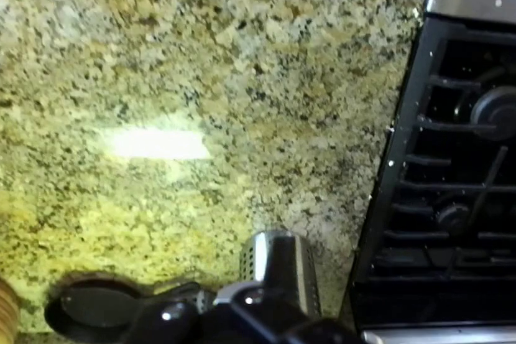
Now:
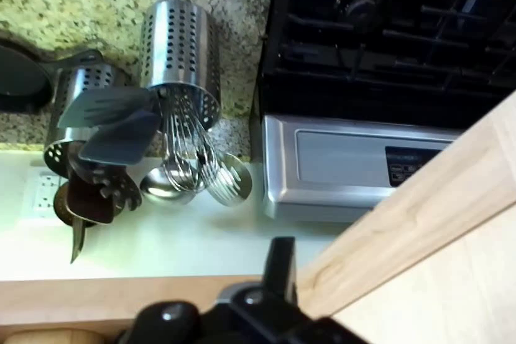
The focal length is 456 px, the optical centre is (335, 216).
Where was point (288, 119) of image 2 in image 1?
[387, 334]
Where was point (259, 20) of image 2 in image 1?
[352, 237]
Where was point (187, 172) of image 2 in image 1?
out of view
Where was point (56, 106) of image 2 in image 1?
hidden
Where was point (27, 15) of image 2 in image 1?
[133, 258]
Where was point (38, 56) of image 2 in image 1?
[138, 291]
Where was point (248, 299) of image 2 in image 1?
on the gripper
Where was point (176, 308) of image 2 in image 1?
on the gripper
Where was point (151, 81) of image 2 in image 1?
hidden
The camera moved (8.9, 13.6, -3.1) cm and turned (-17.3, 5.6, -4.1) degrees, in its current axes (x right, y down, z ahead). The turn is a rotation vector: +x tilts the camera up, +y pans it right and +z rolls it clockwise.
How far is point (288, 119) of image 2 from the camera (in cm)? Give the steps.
Same point in image 1: (387, 334)
Lens distortion: small
Without the rotation = (387, 334) rotated by (17.3, -5.6, 4.1) degrees = (338, 195)
Parallax in y = 195 - 119 = 76 px
Pixels from centre = 195 - 216 = -21 px
Depth = (focal length · move down - pixels from centre · move ahead) / parallax = (456 · 13.6 - (-21) · (-3.1)) / 76 = (6201.6 - 65.1) / 76 = 6136.5 / 76 = 80.7 cm
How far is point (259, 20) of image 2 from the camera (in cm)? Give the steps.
Same point in image 1: (352, 237)
Lens distortion: small
Without the rotation = (352, 237) rotated by (17.3, -5.6, 4.1) degrees = (310, 96)
Parallax in y = 96 - 20 = 76 px
Pixels from centre = 96 - 216 = -120 px
Depth = (focal length · move down - pixels from centre · move ahead) / parallax = (456 · 13.6 - (-120) · (-3.1)) / 76 = (6201.6 - 372) / 76 = 5829.6 / 76 = 76.7 cm
